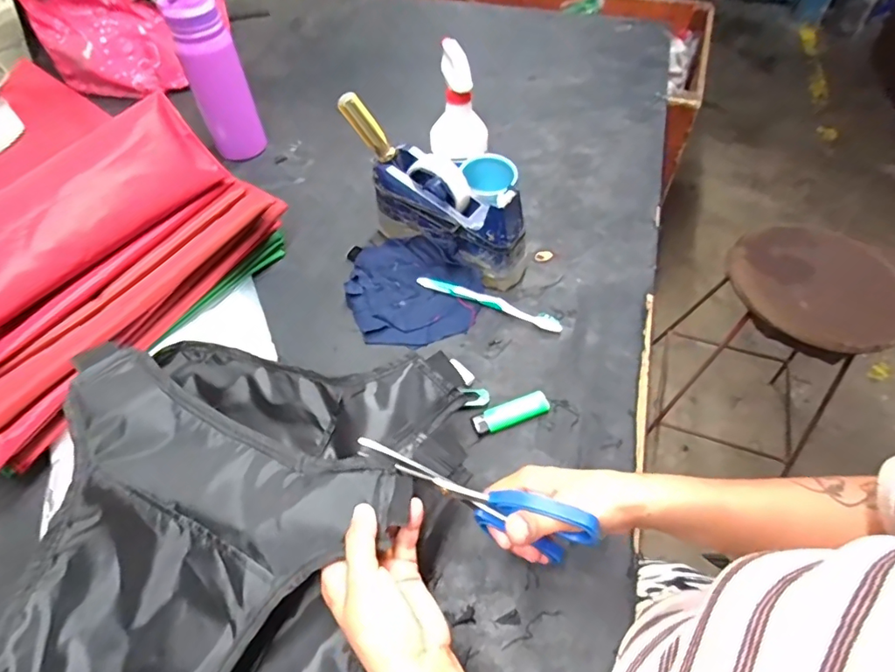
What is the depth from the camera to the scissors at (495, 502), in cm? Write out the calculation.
Edges: (357, 442), (600, 539)
True size across the view ≈ 19.6 cm
Size in pixels = √((600 − 357)² + (539 − 442)²) = 262 px
Focal length ≈ 510 px
Depth = focal length × true size ÷ size in pixels = 510 × 19.6 ÷ 262 = 38.2 cm
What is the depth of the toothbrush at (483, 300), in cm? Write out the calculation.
Edges: (419, 277), (562, 328)
True size across the view ≈ 18.2 cm
Size in pixels = √((562 − 419)² + (328 − 277)²) = 152 px
Depth = focal length × true size ÷ size in pixels = 510 × 18.2 ÷ 152 = 61.1 cm
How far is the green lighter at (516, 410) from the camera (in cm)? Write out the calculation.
Edges: (473, 427), (548, 399)
True size across the view ≈ 8.2 cm
Size in pixels = √((548 − 473)² + (427 − 399)²) = 80 px
Depth = focal length × true size ÷ size in pixels = 510 × 8.2 ÷ 80 = 52.3 cm
